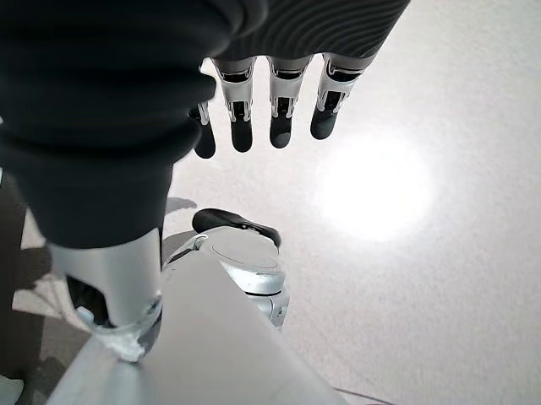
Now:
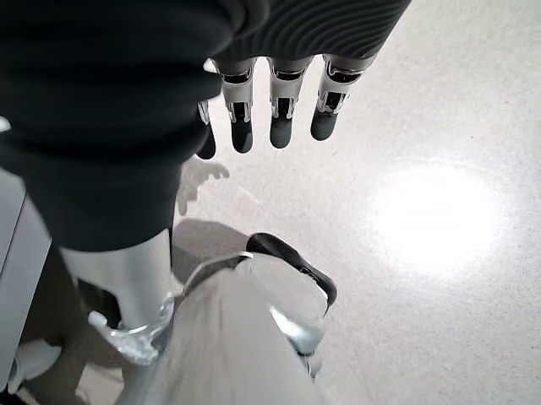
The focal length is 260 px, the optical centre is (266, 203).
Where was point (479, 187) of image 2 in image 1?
[370, 129]
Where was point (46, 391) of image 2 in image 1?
out of view
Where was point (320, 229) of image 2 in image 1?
[255, 195]
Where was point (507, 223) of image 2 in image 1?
[396, 152]
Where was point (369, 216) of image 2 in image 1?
[293, 173]
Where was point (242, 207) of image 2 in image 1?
[179, 194]
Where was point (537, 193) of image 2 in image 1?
[411, 124]
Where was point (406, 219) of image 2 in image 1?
[322, 168]
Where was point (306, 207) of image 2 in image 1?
[238, 179]
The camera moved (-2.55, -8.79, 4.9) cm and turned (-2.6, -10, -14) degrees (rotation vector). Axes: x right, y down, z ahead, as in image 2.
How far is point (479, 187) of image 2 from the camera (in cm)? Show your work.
Match in image 1: (370, 129)
Lens distortion: small
Corrected for the turn = (370, 129) rotated by (2.6, 10, 14) degrees = (447, 145)
Parallax in y = 145 - 187 = -42 px
Pixels from centre = 145 - 203 = -58 px
Depth = (focal length * move down - pixels from centre * move ahead) / parallax = (260 * (-8.79) - (-58) * 4.9) / (-42) = (-2285.4 - (-284.2)) / (-42) = -2001.2 / (-42) = 47.6 cm
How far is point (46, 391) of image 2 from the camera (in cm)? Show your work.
Match in image 1: out of view, so can't triangulate
Estimated depth ~ 65.4 cm
